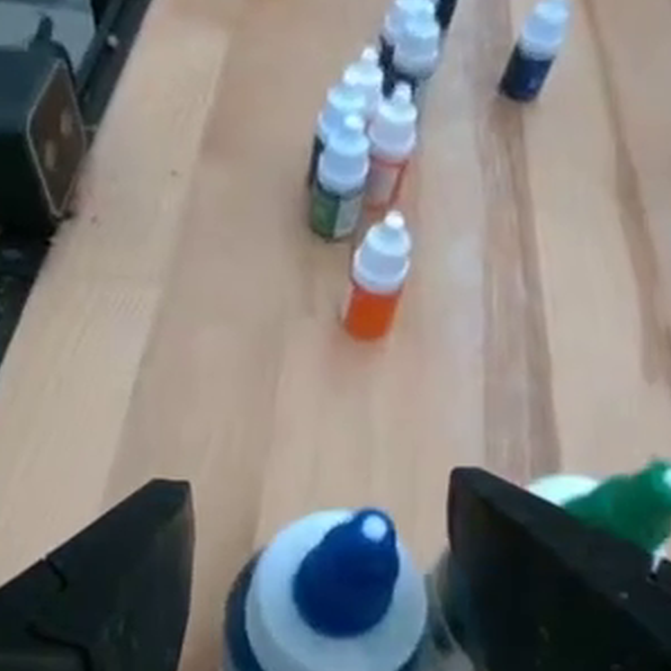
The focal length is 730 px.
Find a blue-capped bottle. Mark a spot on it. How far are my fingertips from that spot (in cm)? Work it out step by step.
Where the fingertips would meet: pixel (323, 495), depth ≈ 10.9 cm
Blue-capped bottle: pixel (327, 606), depth ≈ 10.2 cm
Forward = object depth - fingertip depth = 10.2 - 10.9 = -0.7 cm
Right of the fingertips ≈ 0.0 cm
Down from the fingertips ≈ 1.4 cm
Total distance = √(forward² + right² + down²) = √((-0.7)² + 0.0² + 1.4²) = 1.6 cm
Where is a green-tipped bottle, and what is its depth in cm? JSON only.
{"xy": [633, 505], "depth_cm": 10.0}
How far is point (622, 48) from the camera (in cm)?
37.3
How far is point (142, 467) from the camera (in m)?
0.224
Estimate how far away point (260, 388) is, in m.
0.242
